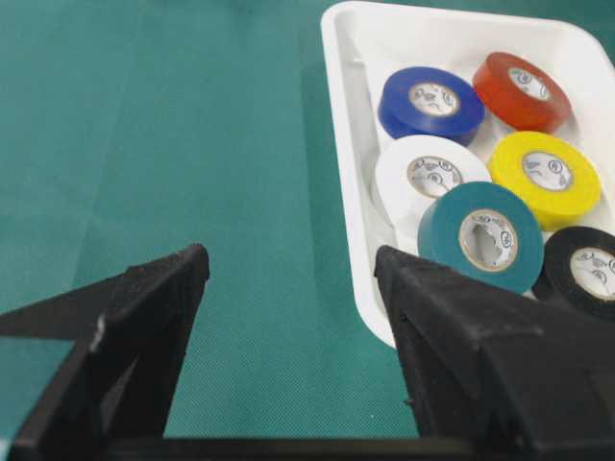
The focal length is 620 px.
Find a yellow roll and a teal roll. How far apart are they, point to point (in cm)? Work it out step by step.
Yellow roll: pixel (536, 165), depth ≈ 42.9 cm
Teal roll: pixel (479, 230), depth ≈ 37.3 cm
Difference in the image plane ≈ 7.2 cm
Depth difference = 42.9 - 37.3 = 5.6 cm
Straight-line distance = √(difference in the image plane² + depth difference²) = √(7.2² + 5.6²) = 9.1 cm
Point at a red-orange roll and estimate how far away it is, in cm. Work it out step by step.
Location: (517, 91)
Edge pixels: (481, 65), (560, 124)
Apparent size = √((560 - 481)² + (124 - 65)²) = 99 px
True size ≈ 7.1 cm
Depth = focal length × true size / apparent size = 620 × 7.1 / 99 = 44.5 cm
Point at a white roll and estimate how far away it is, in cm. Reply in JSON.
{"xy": [419, 167], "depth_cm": 41.0}
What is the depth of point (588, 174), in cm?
41.7
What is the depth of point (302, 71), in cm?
47.6
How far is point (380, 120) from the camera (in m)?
0.448
